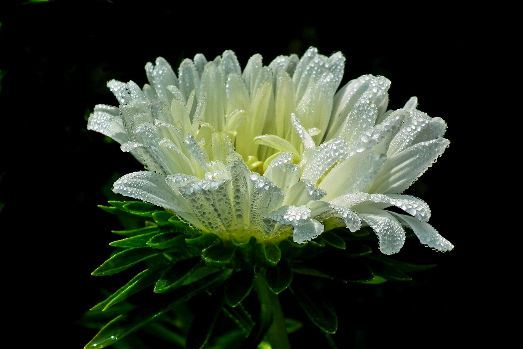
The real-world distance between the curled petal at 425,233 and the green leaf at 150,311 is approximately 6 cm.
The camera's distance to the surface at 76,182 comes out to 19 cm.
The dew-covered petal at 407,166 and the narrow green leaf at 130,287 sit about 6 cm from each other.
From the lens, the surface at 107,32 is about 19 cm away.
